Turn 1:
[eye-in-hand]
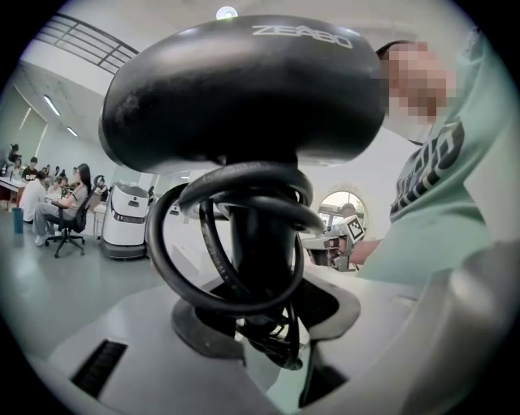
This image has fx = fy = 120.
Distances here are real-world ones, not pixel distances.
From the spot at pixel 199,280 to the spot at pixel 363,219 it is 57 in.
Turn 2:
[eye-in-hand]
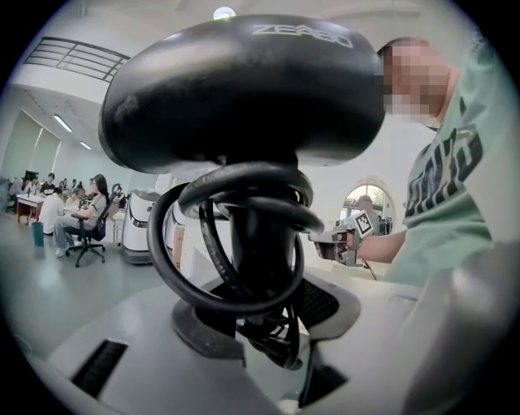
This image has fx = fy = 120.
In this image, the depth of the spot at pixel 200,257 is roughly 45 in.
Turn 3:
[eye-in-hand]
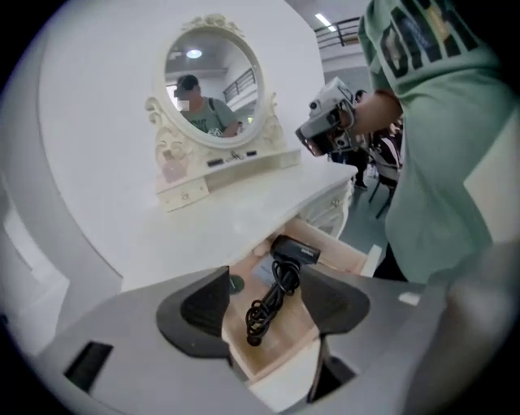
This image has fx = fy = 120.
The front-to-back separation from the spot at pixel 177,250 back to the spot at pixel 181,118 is 5 in.
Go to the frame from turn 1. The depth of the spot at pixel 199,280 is 33 in.
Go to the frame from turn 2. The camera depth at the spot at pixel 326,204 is 41 in.
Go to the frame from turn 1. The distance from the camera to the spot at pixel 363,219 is 34 in.
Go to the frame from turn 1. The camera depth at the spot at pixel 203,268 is 34 in.
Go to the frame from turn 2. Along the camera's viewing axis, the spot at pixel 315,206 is 43 in out.
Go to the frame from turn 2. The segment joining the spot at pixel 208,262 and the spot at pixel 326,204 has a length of 48 in.
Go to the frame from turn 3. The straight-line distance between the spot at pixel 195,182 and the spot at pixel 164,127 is 10 in.
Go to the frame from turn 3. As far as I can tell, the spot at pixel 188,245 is 9 in from the camera.
